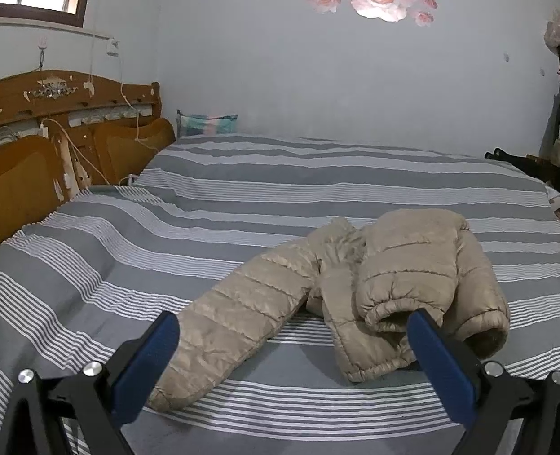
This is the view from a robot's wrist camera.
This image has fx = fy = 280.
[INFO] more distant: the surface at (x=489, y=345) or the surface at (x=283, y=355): The surface at (x=283, y=355)
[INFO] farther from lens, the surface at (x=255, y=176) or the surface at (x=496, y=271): The surface at (x=255, y=176)
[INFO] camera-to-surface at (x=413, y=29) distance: 51.2 in
